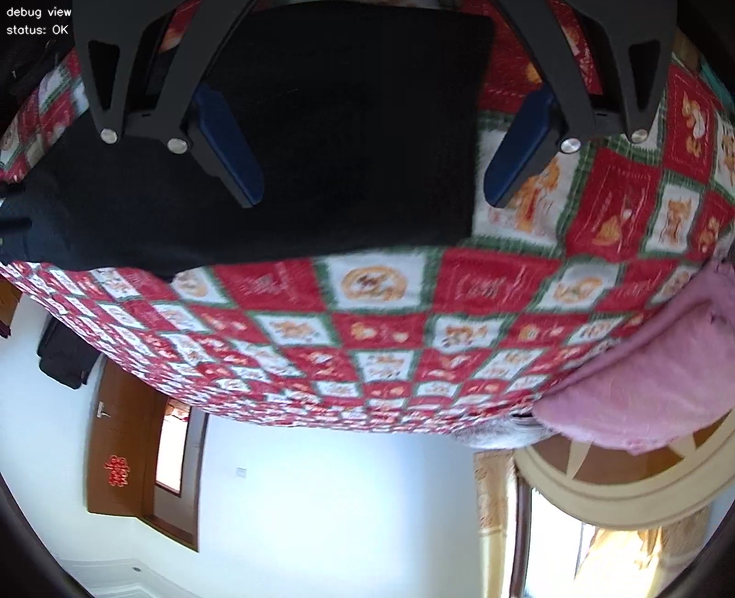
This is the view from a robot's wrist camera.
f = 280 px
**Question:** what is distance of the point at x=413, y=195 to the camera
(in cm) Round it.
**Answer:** about 15 centimeters

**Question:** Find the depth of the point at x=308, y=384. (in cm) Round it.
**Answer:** about 52 centimeters

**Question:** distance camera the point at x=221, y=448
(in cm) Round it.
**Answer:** about 198 centimeters

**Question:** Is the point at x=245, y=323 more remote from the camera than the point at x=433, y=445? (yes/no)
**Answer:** no

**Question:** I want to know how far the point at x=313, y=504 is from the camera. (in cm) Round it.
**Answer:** about 176 centimeters

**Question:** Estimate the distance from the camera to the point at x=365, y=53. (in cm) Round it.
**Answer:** about 9 centimeters

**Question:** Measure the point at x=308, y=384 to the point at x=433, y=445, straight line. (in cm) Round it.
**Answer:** about 200 centimeters

